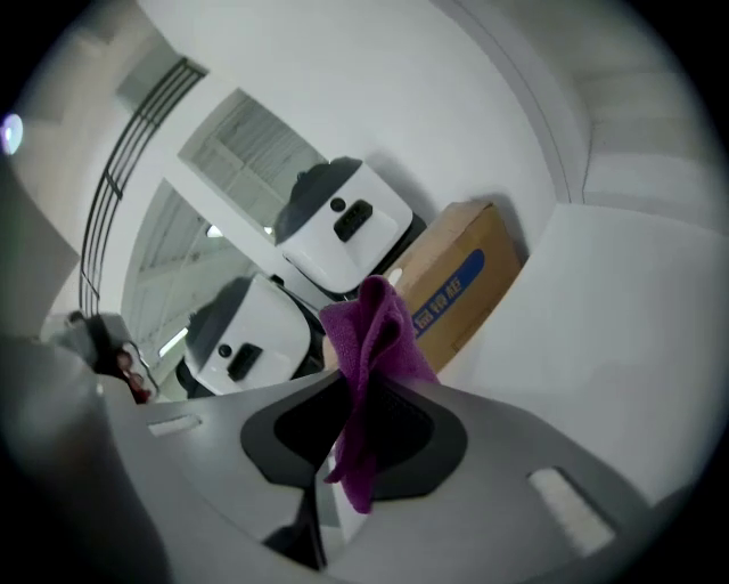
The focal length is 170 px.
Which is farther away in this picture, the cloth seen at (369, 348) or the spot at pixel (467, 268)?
The spot at pixel (467, 268).
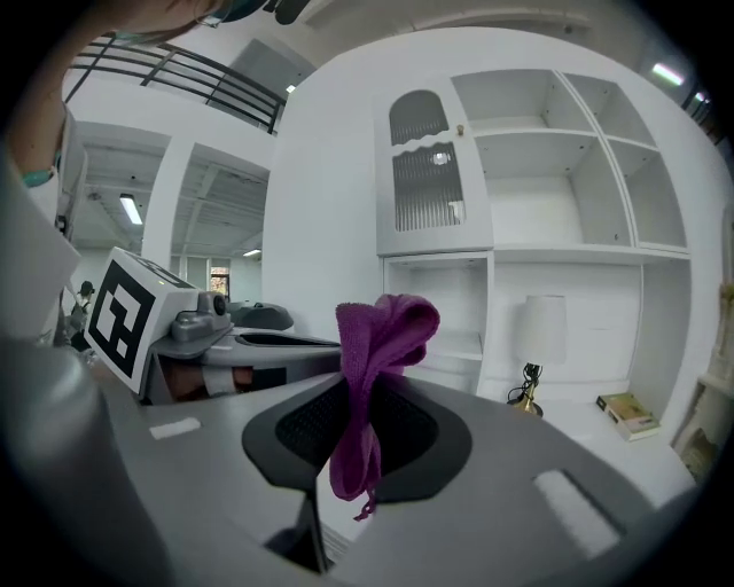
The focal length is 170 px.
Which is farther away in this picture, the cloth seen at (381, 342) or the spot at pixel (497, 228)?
The spot at pixel (497, 228).
